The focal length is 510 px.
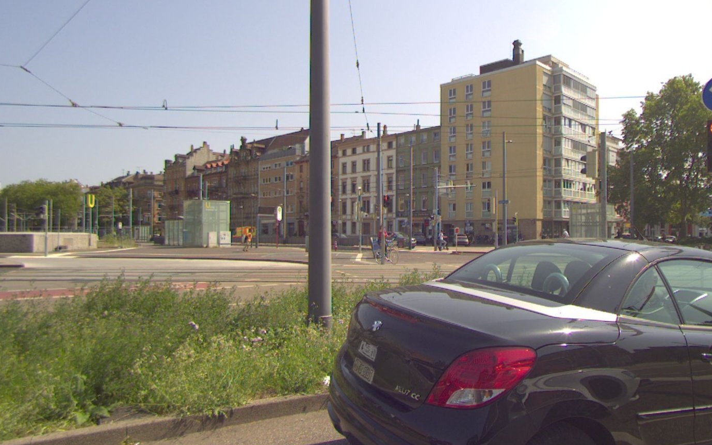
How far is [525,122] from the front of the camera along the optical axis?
6432cm

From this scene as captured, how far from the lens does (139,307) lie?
6.19 metres

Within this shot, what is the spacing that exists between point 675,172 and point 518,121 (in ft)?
66.6

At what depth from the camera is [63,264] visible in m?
21.4

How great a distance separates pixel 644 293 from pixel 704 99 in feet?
21.5

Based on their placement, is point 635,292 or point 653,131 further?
point 653,131

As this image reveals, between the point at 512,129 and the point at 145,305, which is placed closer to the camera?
the point at 145,305

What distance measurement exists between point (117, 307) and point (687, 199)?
7061 centimetres

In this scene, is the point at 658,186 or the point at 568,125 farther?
the point at 568,125

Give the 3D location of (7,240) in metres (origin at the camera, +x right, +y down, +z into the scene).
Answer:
(-24.07, 1.18, 37.43)

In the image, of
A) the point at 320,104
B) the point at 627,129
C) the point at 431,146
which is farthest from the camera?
the point at 431,146

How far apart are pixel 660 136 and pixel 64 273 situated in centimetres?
7038

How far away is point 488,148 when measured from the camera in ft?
224

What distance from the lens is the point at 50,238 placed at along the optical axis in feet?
131

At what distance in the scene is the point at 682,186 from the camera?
186 ft

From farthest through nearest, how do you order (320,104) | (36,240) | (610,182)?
(610,182) → (36,240) → (320,104)

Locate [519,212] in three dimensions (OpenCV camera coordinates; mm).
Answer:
(21384, -1331, 64875)

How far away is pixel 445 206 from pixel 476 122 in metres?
12.4

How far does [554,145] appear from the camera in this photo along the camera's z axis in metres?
66.2

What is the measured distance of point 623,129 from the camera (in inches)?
2504

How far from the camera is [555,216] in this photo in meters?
67.8

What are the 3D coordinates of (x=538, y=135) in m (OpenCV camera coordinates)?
(23.85, -10.88, 64.51)

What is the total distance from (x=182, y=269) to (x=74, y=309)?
13146mm
